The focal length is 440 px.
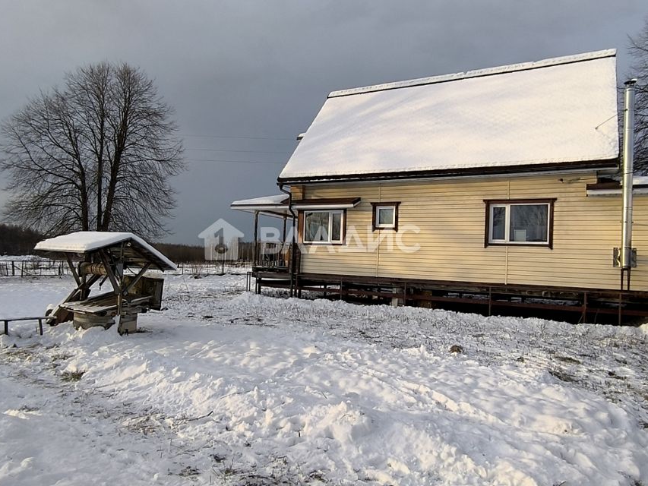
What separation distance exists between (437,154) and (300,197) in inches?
181

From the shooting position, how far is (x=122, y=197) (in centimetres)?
2607

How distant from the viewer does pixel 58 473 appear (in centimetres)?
310

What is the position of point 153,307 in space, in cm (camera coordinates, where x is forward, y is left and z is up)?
(870, 341, -130)

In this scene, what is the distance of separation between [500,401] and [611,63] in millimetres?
13487

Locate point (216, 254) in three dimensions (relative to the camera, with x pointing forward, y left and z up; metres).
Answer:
(42.39, 10.39, -1.06)

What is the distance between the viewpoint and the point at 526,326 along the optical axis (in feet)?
33.9

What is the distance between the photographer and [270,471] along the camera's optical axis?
348cm

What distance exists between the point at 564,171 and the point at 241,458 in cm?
1057

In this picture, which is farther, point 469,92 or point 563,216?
point 469,92

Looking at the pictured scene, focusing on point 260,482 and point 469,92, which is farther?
point 469,92

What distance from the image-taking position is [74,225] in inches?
977

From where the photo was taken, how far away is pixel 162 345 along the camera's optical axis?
7450 millimetres

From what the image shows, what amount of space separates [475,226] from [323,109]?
9125 millimetres

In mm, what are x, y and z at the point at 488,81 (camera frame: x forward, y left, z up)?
(16220, -5965, 5877)

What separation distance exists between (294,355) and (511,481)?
3969mm

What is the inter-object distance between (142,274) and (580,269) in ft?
33.8

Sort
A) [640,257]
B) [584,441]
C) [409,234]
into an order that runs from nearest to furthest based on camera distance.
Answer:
1. [584,441]
2. [640,257]
3. [409,234]

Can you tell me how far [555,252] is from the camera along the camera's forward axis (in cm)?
1143

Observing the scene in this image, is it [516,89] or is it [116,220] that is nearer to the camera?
[516,89]

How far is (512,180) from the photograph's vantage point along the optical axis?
12.0m

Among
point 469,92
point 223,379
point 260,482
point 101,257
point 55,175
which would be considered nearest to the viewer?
point 260,482

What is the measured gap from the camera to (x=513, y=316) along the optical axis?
1222cm
